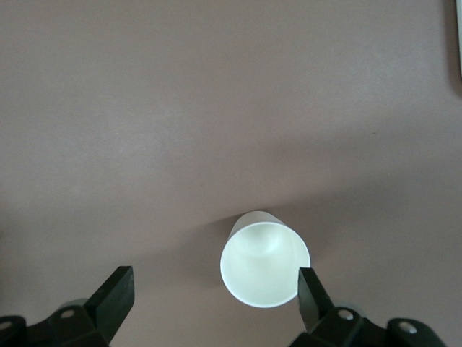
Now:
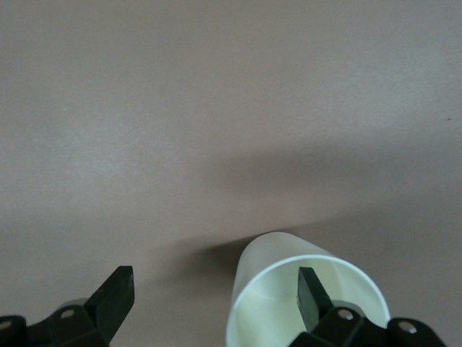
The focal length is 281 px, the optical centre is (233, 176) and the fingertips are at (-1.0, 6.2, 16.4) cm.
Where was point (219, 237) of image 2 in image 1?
[218, 215]
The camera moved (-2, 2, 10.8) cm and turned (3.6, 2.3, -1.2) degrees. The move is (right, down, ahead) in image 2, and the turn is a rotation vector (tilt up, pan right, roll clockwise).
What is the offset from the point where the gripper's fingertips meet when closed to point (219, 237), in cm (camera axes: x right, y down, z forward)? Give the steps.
Same point in image 1: (218, 215)
Lens distortion: small, but there's too little parallax to triangulate reliably
Depth ~ 20.9 cm
Right of the camera = (x - centre x) * depth / focal length = (219 - 233) * 20.9 / 281 = -1.0 cm
Down from the camera = (y - centre y) * depth / focal length = (237 - 176) * 20.9 / 281 = 4.5 cm
Offset = (right, down, depth) - fingertips = (-1.0, 4.5, 20.9) - (-1.0, 6.2, 16.4) = (0.0, -1.7, 4.5) cm
Would the fingertips close on that exact spot? no
